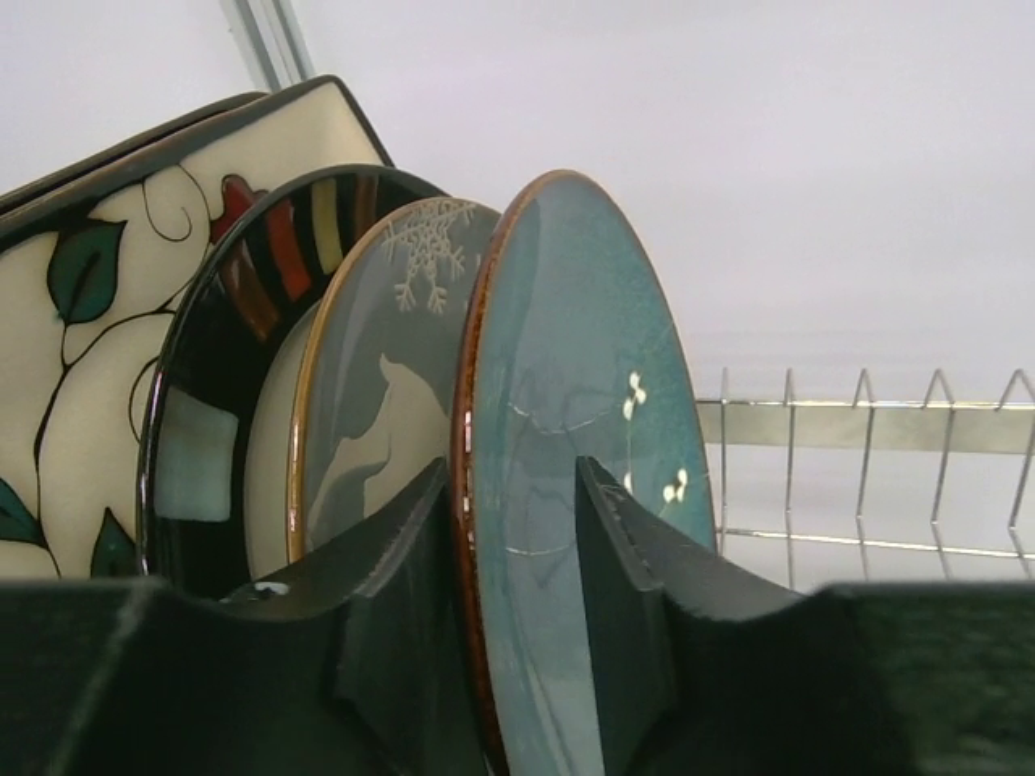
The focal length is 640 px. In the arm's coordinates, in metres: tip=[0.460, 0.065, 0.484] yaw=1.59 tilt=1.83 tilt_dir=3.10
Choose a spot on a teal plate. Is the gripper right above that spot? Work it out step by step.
Teal plate: at (573, 364)
Spot straight below the gripper: (514, 471)
Error right in the image ≈ 0.016 m
Error up in the image ≈ 0.060 m
Image right, in the arm's axes = (cos(yaw), sin(yaw)) = (cos(1.59), sin(1.59)) = (-0.019, 1.000)
Image up, in the arm's axes = (-sin(yaw), cos(yaw)) = (-1.000, -0.019)
Move = error right × image right + error up × image up = 0.016 × (-0.019, 1.000) + 0.060 × (-1.000, -0.019) = (-0.060, 0.015) m
Target = tip + move = (0.460, 0.065) + (-0.060, 0.015) = (0.400, 0.080) m
Length of the move = √((-0.060)² + 0.015²) = 0.062 m
Lined up (within 0.02 m)? 0.062 ≥ 0.02, so no
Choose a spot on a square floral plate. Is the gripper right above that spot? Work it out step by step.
Square floral plate: at (102, 257)
Spot straight below the gripper: (514, 471)
Error right in the image ≈ -0.091 m
Error up in the image ≈ 0.034 m
Image right, in the arm's axes = (cos(yaw), sin(yaw)) = (cos(1.59), sin(1.59)) = (-0.019, 1.000)
Image up, in the arm's axes = (-sin(yaw), cos(yaw)) = (-1.000, -0.019)
Move = error right × image right + error up × image up = -0.091 × (-0.019, 1.000) + 0.034 × (-1.000, -0.019) = (-0.032, -0.092) m
Target = tip + move = (0.460, 0.065) + (-0.032, -0.092) = (0.428, -0.027) m
Length of the move = √((-0.032)² + (-0.092)²) = 0.097 m
Lined up (within 0.02 m)? 0.097 ≥ 0.02, so no
